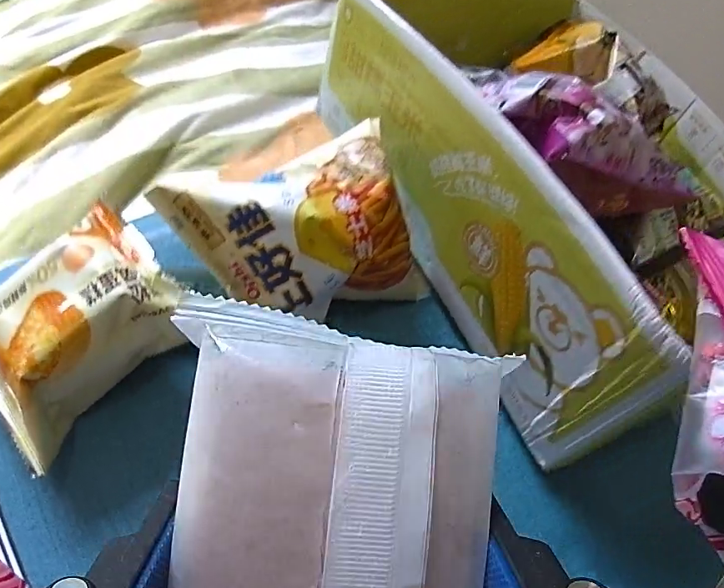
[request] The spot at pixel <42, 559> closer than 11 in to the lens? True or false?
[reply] true
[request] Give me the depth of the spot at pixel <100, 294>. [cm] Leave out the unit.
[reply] 20.3
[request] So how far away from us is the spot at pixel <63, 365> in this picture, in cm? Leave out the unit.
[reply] 19.3
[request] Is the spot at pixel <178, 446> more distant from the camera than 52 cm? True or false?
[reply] false
